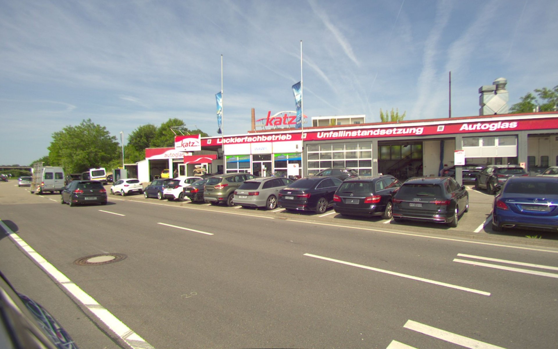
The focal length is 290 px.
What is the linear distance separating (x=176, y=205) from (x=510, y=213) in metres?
14.7

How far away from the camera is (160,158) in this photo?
41.4 metres

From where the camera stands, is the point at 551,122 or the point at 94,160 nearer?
the point at 551,122

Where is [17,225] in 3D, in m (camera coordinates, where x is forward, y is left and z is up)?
(9.00, 7.97, -1.58)

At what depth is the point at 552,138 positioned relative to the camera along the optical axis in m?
23.4

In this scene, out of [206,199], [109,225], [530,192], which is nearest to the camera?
[530,192]

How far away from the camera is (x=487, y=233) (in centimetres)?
700

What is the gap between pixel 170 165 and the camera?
4096cm

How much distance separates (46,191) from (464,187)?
3172 centimetres

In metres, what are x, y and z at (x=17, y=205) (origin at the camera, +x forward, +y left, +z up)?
(16.82, 14.90, -1.78)

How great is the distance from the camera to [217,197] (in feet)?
48.4

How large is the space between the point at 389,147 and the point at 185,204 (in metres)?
30.9

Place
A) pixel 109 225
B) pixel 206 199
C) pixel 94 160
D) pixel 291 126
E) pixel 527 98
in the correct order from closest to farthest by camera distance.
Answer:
1. pixel 109 225
2. pixel 206 199
3. pixel 291 126
4. pixel 527 98
5. pixel 94 160

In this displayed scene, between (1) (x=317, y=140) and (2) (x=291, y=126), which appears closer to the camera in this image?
(1) (x=317, y=140)

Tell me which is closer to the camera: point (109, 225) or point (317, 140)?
point (109, 225)

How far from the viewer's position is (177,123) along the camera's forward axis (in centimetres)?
5252

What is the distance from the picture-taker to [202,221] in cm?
1012

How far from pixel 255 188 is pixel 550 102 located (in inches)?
1615

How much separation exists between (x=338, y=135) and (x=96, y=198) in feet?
56.4

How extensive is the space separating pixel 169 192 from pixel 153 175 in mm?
29788

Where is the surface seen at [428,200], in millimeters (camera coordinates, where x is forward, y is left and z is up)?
(8201, -4361, -747)

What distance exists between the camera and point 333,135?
23549mm

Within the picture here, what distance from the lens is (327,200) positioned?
415 inches
